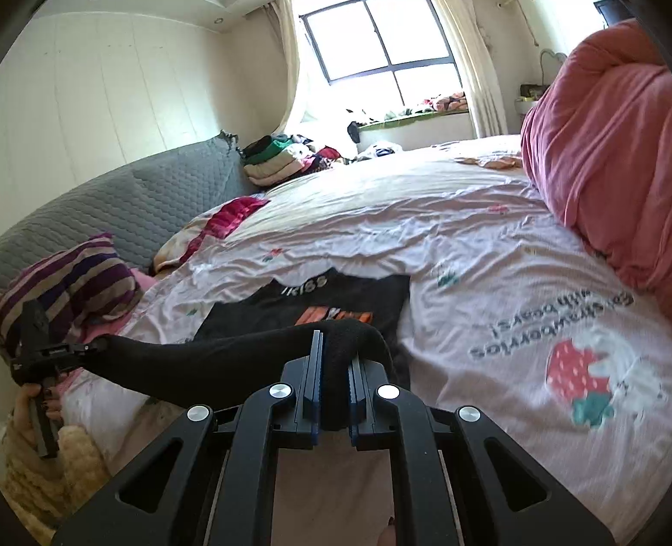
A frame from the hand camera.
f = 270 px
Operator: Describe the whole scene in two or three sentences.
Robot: A bedroom with a large bed is seen from behind a pair of black gripper jaws, with dark fabric stretched across the view in front of a black printed garment. A person in a fluffy tan sleeve holds another black device by its handle on the left. Piled clothes, a striped pillow and a bundle of pink bedding lie around the bed, and daylight comes through a window at the back.
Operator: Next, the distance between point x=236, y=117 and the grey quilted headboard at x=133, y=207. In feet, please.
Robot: Around 5.9 ft.
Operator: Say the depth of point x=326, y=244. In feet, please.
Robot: Around 2.2 ft.
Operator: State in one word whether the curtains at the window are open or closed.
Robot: Open
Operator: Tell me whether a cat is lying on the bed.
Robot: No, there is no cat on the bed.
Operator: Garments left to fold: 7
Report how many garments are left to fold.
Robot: There are 7 garments left to fold.
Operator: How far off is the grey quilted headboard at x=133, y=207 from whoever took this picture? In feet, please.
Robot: Around 3.4 ft.
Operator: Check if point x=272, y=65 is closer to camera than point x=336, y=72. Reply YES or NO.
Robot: YES.
